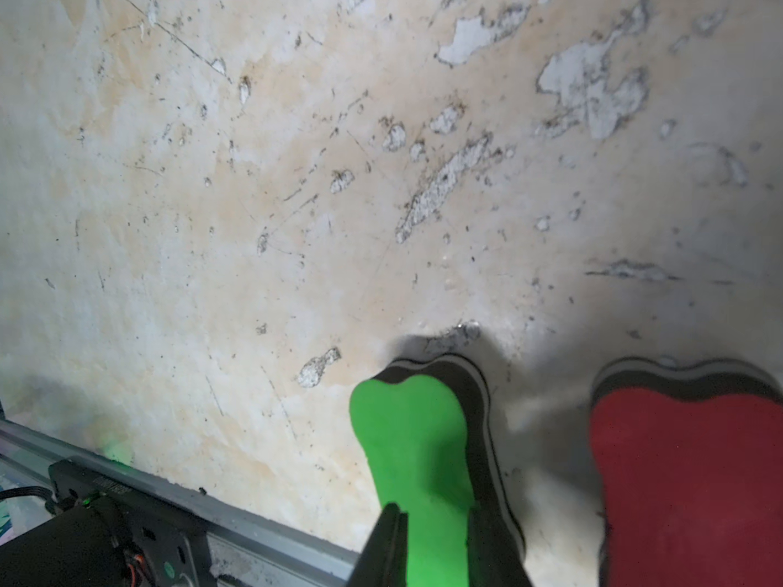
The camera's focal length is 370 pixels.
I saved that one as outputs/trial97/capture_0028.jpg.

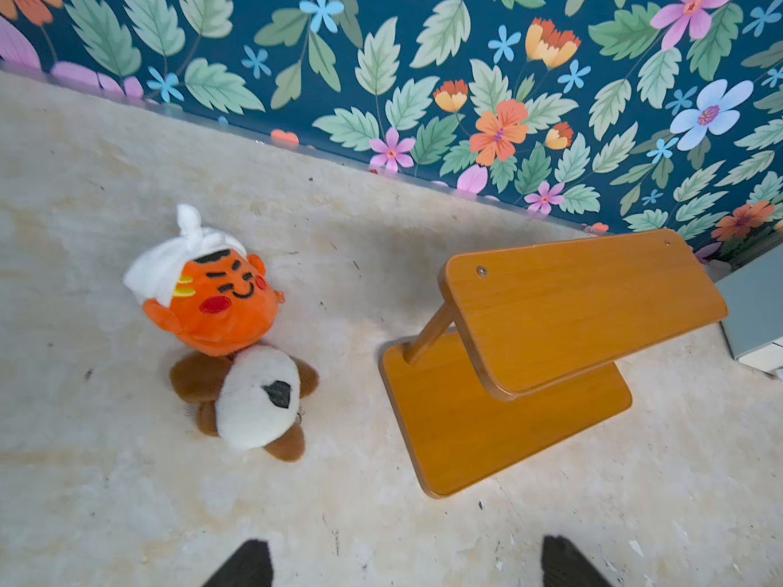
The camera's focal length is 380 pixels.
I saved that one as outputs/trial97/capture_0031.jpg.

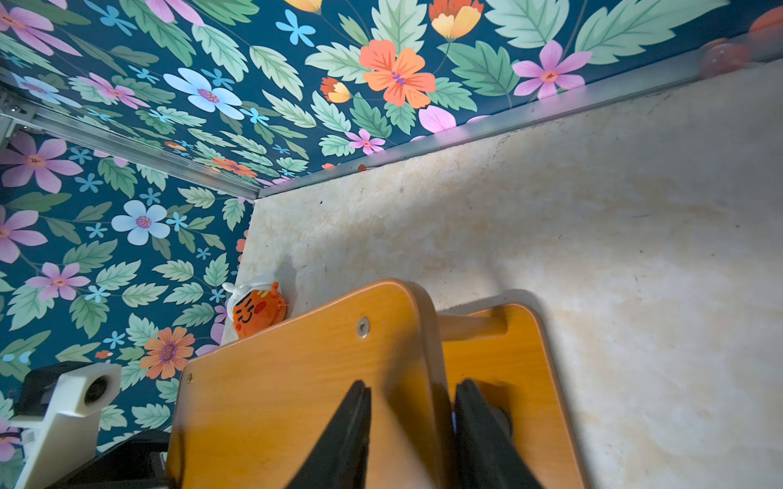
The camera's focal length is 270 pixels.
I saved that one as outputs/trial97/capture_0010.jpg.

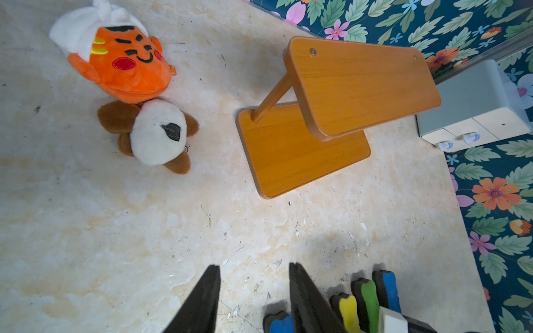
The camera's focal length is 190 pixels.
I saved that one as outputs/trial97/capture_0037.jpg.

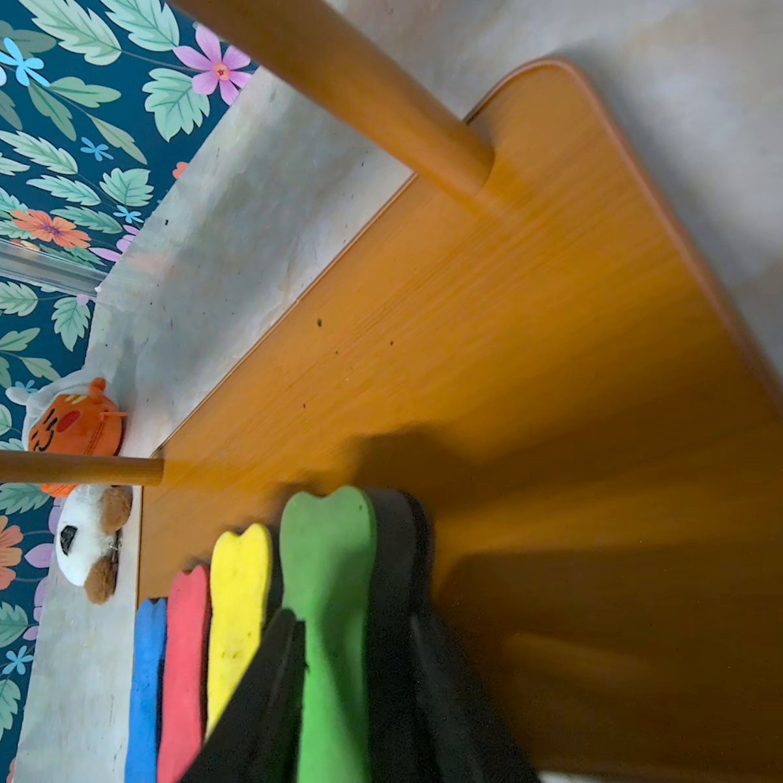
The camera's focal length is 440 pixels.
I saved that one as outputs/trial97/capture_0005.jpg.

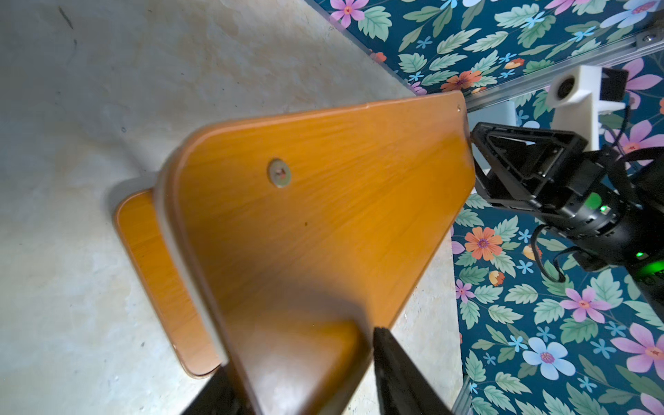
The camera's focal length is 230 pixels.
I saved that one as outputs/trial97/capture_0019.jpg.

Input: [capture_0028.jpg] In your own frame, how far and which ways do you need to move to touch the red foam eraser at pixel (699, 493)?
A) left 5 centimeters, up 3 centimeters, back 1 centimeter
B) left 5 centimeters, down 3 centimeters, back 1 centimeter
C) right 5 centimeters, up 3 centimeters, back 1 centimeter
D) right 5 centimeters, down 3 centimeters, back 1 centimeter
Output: C) right 5 centimeters, up 3 centimeters, back 1 centimeter
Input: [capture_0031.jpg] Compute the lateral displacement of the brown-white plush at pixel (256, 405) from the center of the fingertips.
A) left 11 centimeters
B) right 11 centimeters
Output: A) left 11 centimeters
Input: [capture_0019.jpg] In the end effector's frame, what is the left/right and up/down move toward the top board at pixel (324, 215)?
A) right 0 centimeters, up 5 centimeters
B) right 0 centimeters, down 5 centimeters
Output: A) right 0 centimeters, up 5 centimeters
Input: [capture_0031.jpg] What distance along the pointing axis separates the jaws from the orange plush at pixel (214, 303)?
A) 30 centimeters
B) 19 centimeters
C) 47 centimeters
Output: B) 19 centimeters
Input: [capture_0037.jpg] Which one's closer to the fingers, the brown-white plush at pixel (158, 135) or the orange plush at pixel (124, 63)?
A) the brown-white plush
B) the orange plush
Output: A) the brown-white plush
